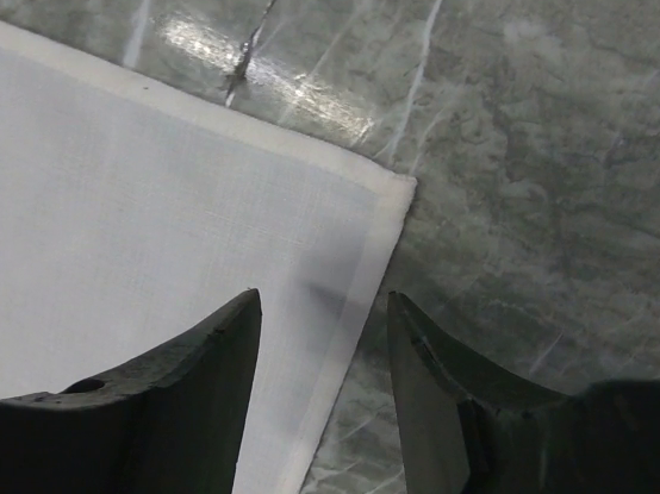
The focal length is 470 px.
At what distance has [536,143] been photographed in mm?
148

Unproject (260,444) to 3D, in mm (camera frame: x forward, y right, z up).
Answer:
(190, -28, -80)

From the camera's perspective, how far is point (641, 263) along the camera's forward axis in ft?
0.488

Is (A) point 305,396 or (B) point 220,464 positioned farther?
(A) point 305,396

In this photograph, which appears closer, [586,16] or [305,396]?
[586,16]

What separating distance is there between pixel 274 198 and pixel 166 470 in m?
0.109

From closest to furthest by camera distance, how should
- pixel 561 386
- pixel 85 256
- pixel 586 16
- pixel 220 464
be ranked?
1. pixel 220 464
2. pixel 586 16
3. pixel 561 386
4. pixel 85 256

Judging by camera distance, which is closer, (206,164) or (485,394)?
(485,394)

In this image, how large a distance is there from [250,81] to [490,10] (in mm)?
81

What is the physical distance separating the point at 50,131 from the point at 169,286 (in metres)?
0.074

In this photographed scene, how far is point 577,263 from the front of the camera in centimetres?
15.3

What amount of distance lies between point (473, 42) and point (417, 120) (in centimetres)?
2.9

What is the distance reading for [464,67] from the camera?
0.147m

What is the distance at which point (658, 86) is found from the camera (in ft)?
0.452

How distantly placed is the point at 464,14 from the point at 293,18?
0.180ft

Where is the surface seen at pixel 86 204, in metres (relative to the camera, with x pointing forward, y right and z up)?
(0.183, -0.095, 0.017)

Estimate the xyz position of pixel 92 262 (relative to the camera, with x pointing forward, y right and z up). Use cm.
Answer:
(18.8, -9.5, -0.6)

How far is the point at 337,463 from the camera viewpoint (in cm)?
18.5

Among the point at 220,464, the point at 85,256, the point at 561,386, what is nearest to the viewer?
the point at 220,464

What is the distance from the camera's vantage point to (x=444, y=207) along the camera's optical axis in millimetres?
157

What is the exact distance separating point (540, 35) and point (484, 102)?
0.083ft

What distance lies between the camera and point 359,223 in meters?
0.161

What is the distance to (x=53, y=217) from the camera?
7.35 inches
